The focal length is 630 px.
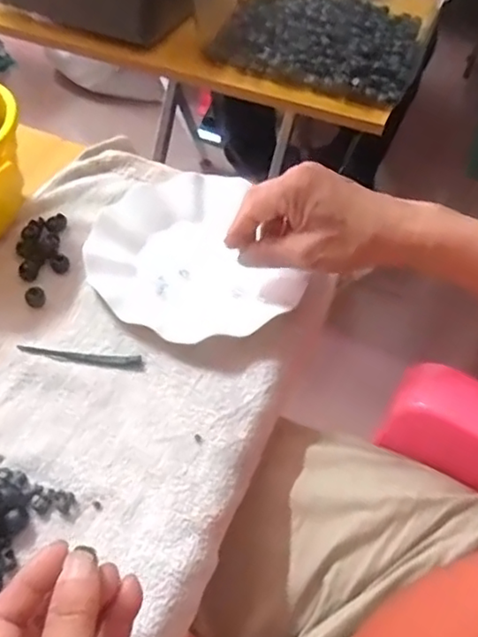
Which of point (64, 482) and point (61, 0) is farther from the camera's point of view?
point (61, 0)

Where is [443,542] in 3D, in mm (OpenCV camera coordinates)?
(138, 151, 436)

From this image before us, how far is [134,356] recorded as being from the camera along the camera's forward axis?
464 mm

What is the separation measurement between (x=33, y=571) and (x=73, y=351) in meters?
0.19

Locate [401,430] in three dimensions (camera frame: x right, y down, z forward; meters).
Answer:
(0.124, 0.085, 0.484)

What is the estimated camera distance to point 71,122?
168.9cm

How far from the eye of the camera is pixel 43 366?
0.46 m

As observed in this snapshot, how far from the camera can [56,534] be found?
15.14 inches

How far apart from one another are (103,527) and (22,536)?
0.160 ft

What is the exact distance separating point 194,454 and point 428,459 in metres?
0.19

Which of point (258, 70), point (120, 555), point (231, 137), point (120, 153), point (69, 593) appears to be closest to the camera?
point (69, 593)

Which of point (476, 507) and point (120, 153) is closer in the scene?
point (476, 507)

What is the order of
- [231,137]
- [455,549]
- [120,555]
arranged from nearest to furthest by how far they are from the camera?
1. [120,555]
2. [455,549]
3. [231,137]

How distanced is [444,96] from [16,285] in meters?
1.36

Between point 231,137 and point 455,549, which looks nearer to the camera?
point 455,549

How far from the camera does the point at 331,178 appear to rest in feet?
1.41

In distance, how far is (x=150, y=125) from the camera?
169.9cm

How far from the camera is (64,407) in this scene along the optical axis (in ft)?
1.44

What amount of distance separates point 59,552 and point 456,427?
28.8cm

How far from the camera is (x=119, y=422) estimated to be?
434 mm

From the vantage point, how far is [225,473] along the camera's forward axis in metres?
0.42

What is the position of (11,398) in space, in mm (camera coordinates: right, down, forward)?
(-161, 56, 440)

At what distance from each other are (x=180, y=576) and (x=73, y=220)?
32.5 centimetres
